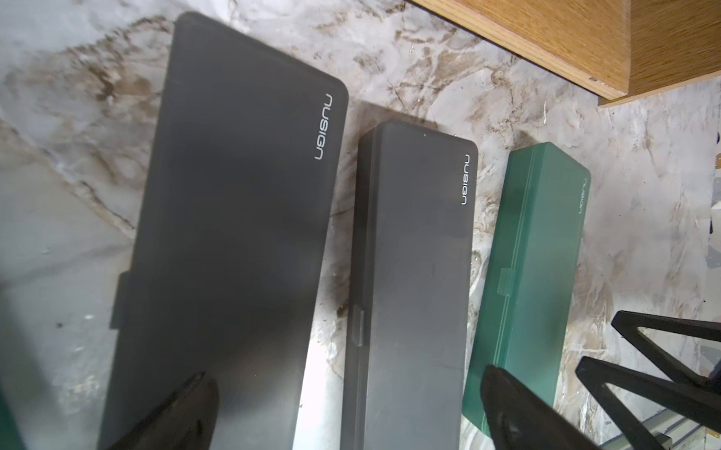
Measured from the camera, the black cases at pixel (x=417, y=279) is 0.146 m away.
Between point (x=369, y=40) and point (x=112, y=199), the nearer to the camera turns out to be point (x=112, y=199).
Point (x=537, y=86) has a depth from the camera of 0.237 m.
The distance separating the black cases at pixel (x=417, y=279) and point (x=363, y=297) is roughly 0.030 m.
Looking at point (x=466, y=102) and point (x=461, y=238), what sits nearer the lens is point (x=461, y=238).
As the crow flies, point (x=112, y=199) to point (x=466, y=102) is 0.208 m.
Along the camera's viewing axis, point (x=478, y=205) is 0.207 m out.
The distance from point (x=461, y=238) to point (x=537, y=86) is 0.165 m.
